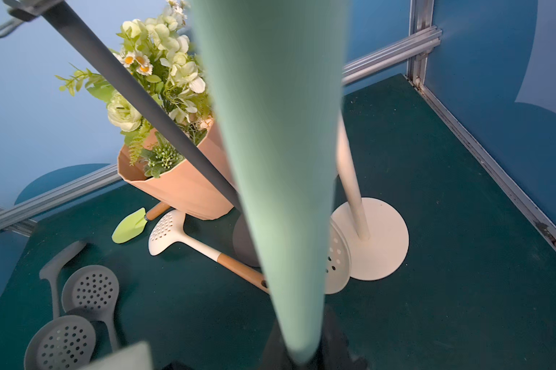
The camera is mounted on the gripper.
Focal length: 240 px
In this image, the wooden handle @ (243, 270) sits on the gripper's left.
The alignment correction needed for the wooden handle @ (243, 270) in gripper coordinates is 0.096 m to the left and 0.231 m down.
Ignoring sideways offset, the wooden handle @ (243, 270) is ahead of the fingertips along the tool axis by 0.260 m.
